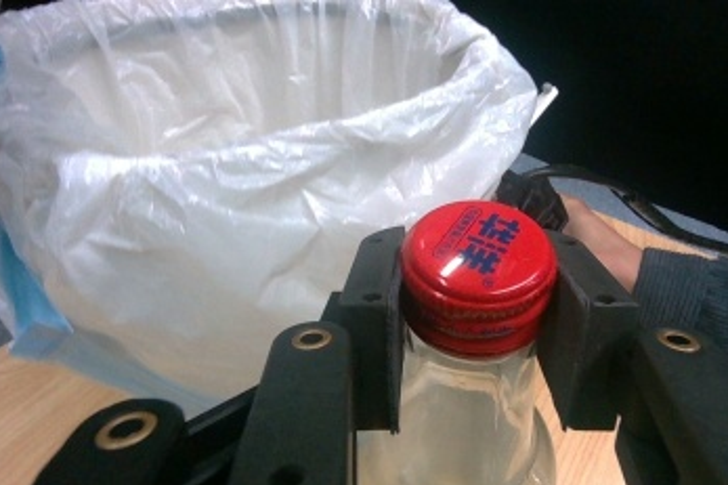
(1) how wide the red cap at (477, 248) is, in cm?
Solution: 2.9 centimeters.
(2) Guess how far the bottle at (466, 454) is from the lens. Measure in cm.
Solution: 10.2 centimeters.
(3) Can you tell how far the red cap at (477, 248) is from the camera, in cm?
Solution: 9.2 centimeters.
